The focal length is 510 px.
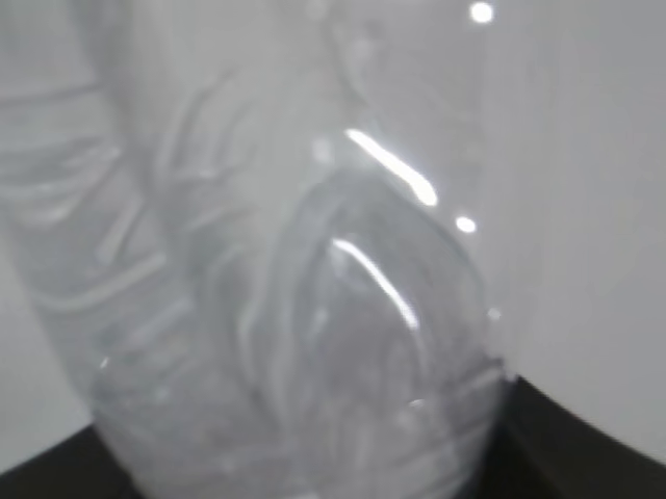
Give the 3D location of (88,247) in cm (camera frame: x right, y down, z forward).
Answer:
(-13.5, 0.9, 28.1)

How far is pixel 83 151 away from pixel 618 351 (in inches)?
12.50

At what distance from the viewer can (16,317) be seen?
0.30 m

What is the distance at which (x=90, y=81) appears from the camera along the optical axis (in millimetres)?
297

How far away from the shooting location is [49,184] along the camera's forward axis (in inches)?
11.39

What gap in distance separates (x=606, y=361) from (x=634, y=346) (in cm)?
1.7

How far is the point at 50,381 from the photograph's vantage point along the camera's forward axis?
1.004ft

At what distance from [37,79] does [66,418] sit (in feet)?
0.66

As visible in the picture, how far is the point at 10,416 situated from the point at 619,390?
330 mm

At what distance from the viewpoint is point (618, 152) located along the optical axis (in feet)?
0.97

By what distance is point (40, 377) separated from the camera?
11.90 inches

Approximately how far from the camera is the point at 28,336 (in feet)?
0.98

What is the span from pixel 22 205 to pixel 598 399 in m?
0.33

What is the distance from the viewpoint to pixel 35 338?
30.1cm

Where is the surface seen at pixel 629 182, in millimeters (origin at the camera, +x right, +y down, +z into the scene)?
(167, -28, 293)

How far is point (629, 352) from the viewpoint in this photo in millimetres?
277

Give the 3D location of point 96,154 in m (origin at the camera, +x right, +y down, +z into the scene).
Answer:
(-0.136, -0.044, 0.293)

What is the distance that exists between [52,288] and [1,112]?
10.8 centimetres
